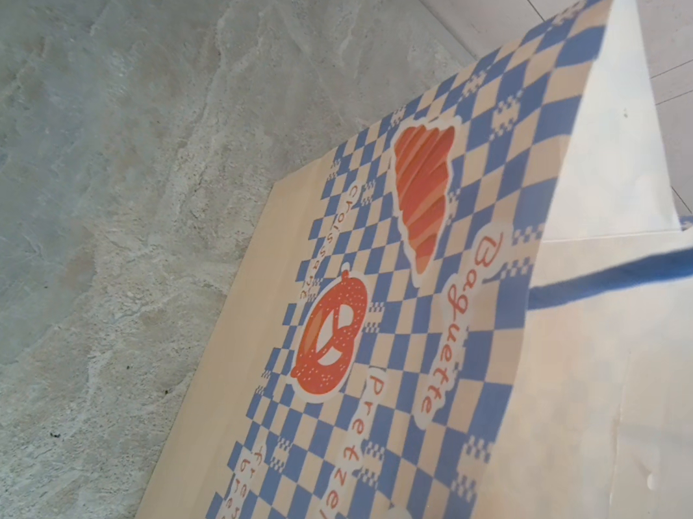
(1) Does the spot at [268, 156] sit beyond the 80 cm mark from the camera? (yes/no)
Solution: No
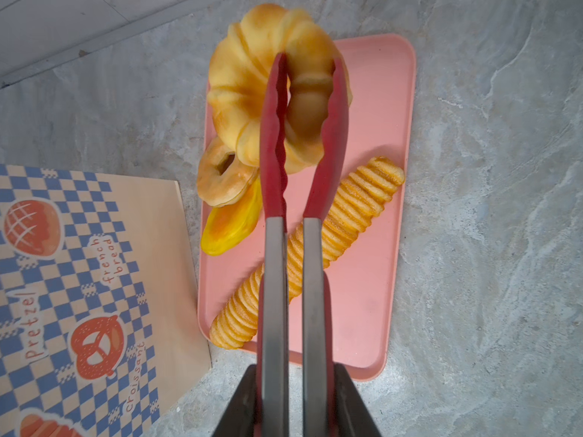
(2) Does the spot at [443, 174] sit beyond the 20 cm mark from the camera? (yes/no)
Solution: Yes
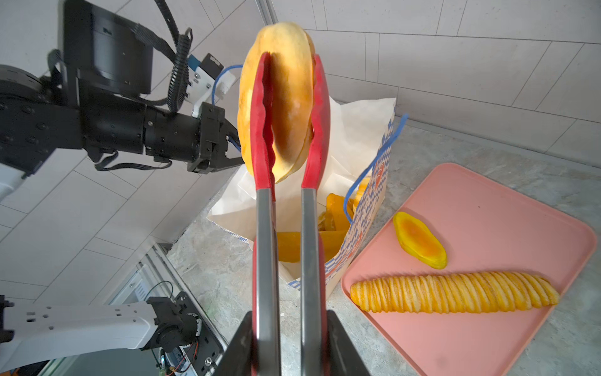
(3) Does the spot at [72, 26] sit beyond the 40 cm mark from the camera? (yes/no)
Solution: No
